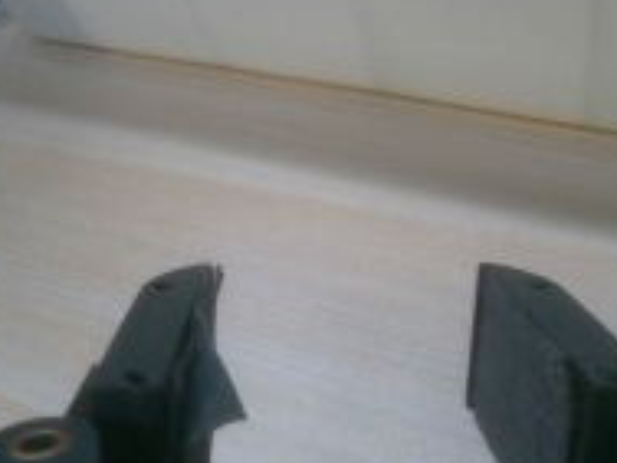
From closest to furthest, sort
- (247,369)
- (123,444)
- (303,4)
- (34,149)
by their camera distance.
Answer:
(123,444)
(247,369)
(303,4)
(34,149)

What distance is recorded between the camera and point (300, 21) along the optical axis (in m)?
0.199

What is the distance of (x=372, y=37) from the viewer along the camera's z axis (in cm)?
19.2

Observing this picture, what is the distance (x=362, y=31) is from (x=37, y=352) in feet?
0.406

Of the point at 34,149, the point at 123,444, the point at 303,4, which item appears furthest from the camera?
the point at 34,149

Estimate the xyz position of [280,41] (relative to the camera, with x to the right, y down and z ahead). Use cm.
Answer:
(-0.8, -5.5, 21.1)

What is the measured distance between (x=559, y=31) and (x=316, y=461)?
10.9cm

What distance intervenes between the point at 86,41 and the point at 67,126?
3.8 centimetres

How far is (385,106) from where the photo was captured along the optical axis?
0.691 feet

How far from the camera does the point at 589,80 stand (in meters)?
0.171

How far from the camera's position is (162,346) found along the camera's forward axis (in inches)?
3.14

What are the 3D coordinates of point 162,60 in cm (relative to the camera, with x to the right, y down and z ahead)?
(-5.1, -6.0, 25.2)

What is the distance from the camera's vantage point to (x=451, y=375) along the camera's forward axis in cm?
15.8

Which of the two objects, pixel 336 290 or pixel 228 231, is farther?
pixel 228 231

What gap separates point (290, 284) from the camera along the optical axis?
18.4cm

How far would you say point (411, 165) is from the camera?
0.641 ft

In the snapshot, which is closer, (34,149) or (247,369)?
(247,369)

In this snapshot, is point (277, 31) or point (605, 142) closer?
point (605, 142)

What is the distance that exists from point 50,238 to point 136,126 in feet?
0.155

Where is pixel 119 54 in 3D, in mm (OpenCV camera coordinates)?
(-69, -65, 262)

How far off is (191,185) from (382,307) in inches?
2.92

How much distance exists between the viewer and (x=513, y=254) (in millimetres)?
171

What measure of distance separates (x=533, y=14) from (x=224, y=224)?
95mm
